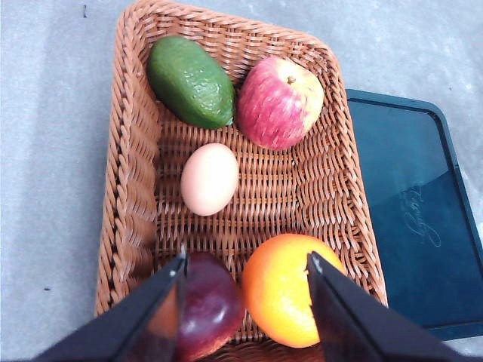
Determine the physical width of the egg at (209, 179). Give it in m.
~0.045 m.
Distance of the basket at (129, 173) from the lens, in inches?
~9.0 in.
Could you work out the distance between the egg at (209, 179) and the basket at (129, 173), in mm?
~57 mm.
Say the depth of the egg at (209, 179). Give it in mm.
~256 mm.
